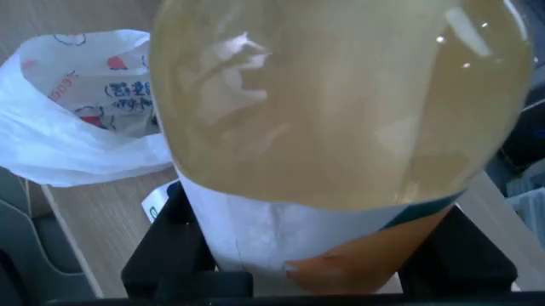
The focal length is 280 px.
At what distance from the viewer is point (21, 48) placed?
313mm

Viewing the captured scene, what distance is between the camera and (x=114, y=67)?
42.5 centimetres

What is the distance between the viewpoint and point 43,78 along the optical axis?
1.109 feet
